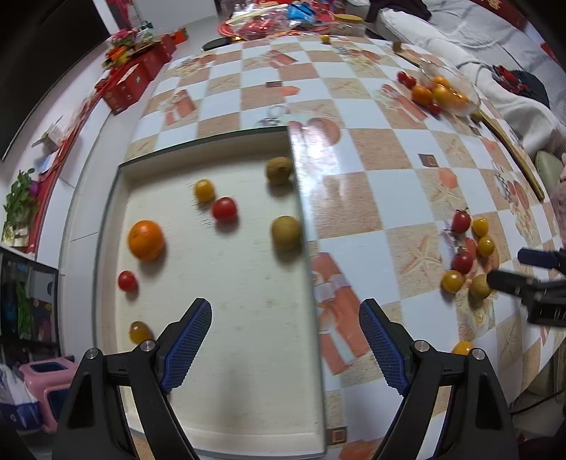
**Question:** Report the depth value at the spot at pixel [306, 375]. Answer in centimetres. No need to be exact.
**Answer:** Approximately 15 centimetres.

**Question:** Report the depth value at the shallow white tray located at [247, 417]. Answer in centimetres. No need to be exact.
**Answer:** Approximately 14 centimetres.

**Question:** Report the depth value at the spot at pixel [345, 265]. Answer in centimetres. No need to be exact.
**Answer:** Approximately 18 centimetres.

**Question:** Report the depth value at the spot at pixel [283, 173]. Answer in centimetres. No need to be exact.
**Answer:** Approximately 19 centimetres.

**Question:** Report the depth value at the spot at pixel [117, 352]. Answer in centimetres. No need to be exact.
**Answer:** Approximately 16 centimetres.

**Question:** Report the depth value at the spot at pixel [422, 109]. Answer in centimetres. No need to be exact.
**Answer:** Approximately 24 centimetres.

